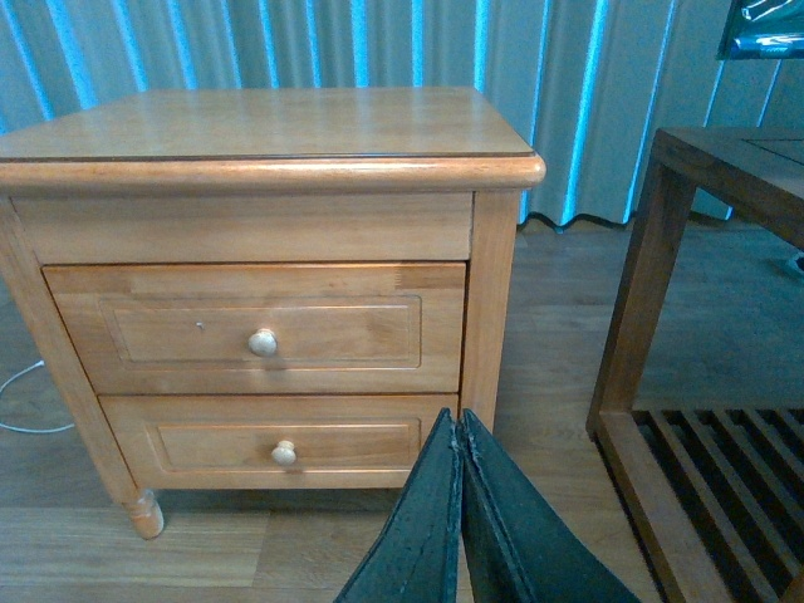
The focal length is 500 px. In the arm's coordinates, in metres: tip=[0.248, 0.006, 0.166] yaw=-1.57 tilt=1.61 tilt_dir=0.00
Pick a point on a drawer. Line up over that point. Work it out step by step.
Drawer: at (358, 327)
Where the gripper would land: below the picture
Gap right in the picture ≈ -0.054 m
Gap up in the picture ≈ 0.323 m
Picture right, in the arm's axes = (cos(yaw), sin(yaw)) = (cos(-1.57), sin(-1.57)) = (0.001, -1.000)
Picture up, in the arm's axes = (-sin(yaw), cos(yaw)) = (1.000, 0.001)
Move = gap right × picture right + gap up × picture up = -0.054 × (0.001, -1.000) + 0.323 × (1.000, 0.001) = (0.323, 0.054) m
Target = tip + move = (0.248, 0.006) + (0.323, 0.054) = (0.571, 0.060) m
Length of the move = √(0.323² + 0.054²) = 0.327 m
Lined up already (within 0.02 m)? 0.327 ≥ 0.02, so no
